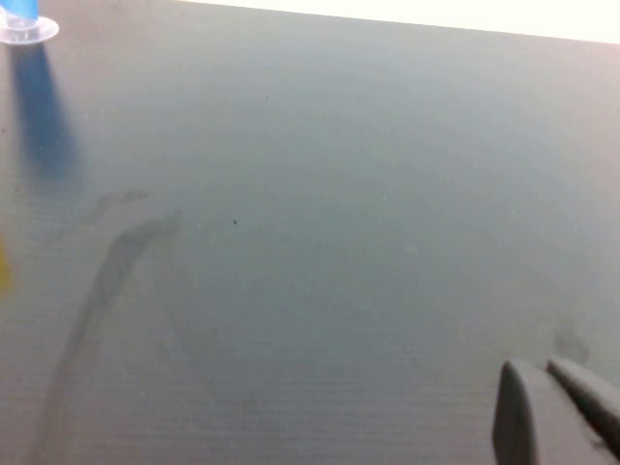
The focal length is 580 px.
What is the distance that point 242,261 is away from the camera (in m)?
0.28

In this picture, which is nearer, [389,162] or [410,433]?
[410,433]

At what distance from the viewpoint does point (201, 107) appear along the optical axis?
0.39m

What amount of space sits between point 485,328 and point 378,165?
135mm

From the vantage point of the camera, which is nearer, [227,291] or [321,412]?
[321,412]

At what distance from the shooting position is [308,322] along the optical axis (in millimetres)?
257

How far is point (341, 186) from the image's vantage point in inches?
13.46

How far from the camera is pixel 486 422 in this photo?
229mm

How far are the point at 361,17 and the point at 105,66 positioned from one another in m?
0.25

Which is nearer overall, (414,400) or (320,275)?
(414,400)

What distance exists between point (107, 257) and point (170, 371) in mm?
74

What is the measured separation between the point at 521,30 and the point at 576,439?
22.43 inches

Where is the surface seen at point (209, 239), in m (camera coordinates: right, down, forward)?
(-0.046, 0.000, 0.292)

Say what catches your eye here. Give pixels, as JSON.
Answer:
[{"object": "blue cone glass", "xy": [21, 19]}]

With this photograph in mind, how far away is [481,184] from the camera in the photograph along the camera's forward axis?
0.36 meters

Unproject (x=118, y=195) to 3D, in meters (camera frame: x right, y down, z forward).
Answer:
(-0.097, -0.023, 0.312)

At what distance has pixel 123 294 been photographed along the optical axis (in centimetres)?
25.8

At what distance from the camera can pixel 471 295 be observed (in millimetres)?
282
